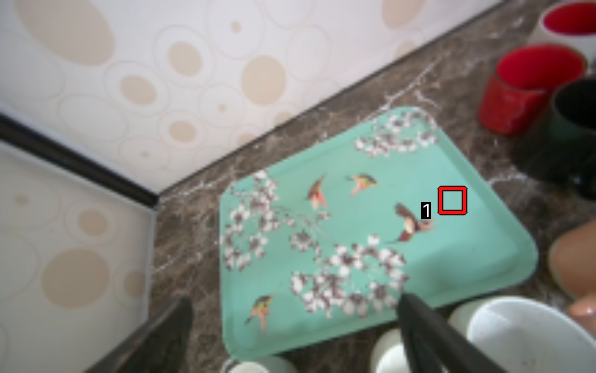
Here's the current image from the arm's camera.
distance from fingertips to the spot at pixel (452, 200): 32.7 cm
